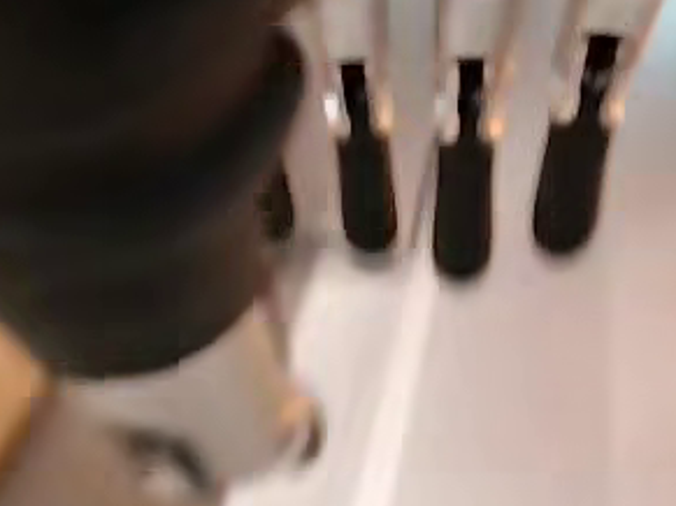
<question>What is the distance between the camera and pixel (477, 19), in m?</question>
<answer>Somewhere near 0.144 meters.</answer>
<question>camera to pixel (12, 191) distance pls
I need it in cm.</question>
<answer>6.3 centimeters from the camera.</answer>
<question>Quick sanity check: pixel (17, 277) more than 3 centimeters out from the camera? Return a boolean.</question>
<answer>True</answer>
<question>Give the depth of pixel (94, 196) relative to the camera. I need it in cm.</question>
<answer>That's 6.5 centimeters.</answer>
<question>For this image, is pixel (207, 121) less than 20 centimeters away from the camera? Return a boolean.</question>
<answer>True</answer>
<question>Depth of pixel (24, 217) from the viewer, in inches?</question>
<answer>Close to 2.6 inches.</answer>
